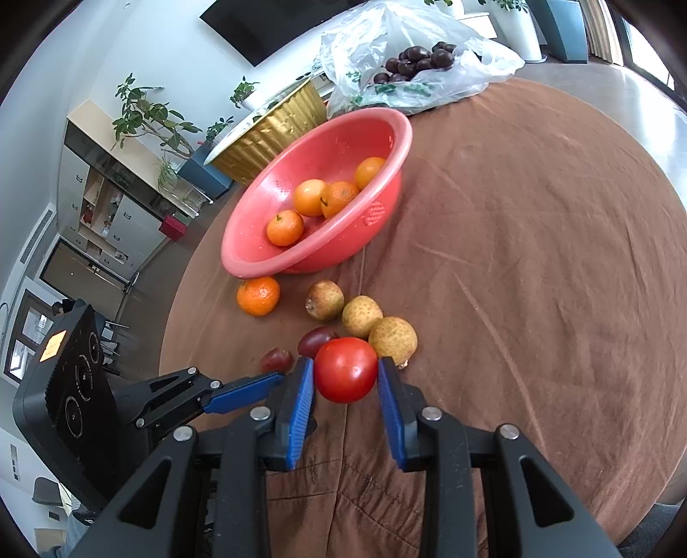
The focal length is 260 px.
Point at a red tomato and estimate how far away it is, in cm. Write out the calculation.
Position in the image: (344, 371)
Edge pixels: (345, 338), (345, 403)
Span in the image = 403 - 338 = 65 px
True span ≈ 3.0 cm
Depth = focal length × true span / span in the image = 260 × 3.0 / 65 = 12.0 cm
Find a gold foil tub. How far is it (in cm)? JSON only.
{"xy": [241, 157], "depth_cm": 32.3}
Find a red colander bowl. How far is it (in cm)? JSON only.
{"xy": [330, 153], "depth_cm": 25.7}
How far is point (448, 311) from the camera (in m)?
0.143
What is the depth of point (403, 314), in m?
0.158
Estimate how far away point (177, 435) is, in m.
0.063
